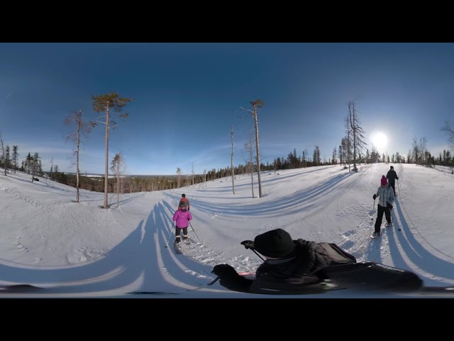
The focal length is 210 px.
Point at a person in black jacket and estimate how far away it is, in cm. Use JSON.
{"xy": [285, 264], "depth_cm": 130.7}
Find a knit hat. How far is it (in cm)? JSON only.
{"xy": [274, 244], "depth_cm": 127.0}
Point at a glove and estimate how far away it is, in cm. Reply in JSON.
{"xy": [224, 271], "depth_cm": 135.0}
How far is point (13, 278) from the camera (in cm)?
138.5
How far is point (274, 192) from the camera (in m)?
1.918
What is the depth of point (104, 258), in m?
1.403
